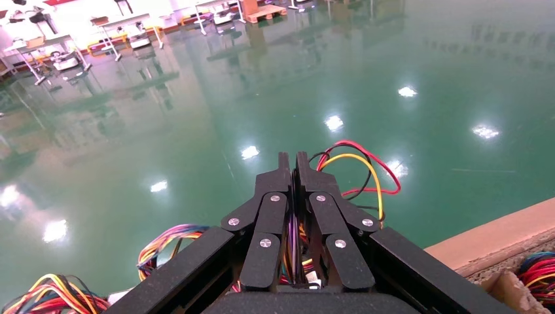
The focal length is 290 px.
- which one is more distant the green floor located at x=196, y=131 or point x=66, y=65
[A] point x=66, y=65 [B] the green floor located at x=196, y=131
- A
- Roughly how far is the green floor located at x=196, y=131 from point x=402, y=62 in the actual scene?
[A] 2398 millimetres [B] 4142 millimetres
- A
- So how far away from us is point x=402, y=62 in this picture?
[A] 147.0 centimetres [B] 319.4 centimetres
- B
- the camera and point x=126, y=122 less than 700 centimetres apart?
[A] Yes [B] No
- A
